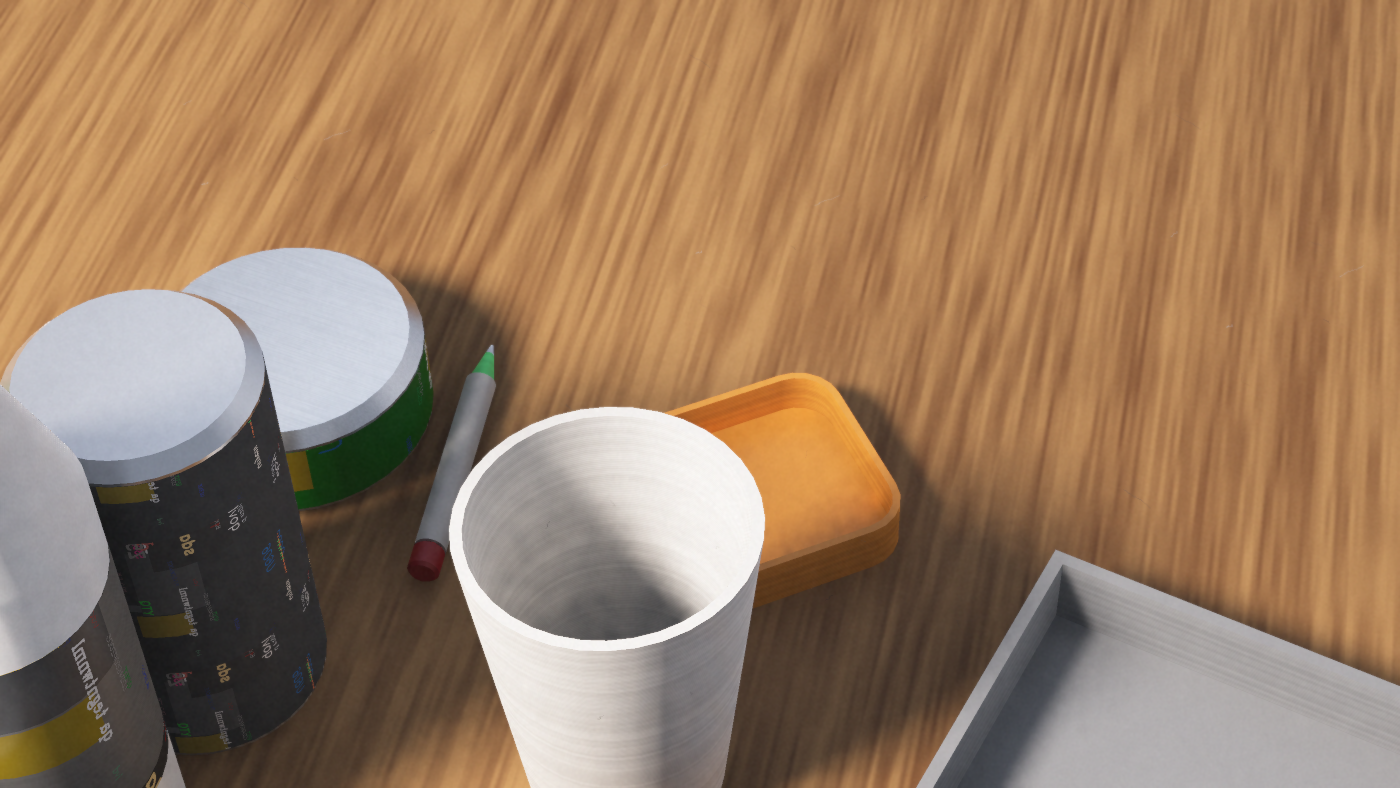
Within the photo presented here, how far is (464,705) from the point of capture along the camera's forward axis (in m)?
0.687

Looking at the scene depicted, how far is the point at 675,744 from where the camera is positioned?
2.014ft

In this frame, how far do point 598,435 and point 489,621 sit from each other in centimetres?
6.5

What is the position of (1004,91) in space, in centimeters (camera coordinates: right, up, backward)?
(10.6, 10.5, -85.8)

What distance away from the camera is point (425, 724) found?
26.88 inches

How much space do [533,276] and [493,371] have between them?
0.159 feet

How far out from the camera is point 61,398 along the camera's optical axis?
603 mm

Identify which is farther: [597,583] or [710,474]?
[597,583]

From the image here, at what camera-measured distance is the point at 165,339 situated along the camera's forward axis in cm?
61.6

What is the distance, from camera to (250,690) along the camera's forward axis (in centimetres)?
66.0

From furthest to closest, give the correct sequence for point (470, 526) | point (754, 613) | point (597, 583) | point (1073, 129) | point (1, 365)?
point (1073, 129), point (1, 365), point (754, 613), point (597, 583), point (470, 526)

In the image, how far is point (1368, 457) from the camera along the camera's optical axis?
2.428 feet

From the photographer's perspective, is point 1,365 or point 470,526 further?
point 1,365

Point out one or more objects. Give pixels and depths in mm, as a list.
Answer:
- pen (453,470): 733 mm
- cup (607,570): 655 mm

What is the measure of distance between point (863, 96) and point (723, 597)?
1.053 feet

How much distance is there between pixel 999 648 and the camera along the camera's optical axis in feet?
2.176

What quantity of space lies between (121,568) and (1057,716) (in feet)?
0.834

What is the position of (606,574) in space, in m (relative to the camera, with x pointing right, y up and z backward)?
(-0.025, -0.048, -0.656)
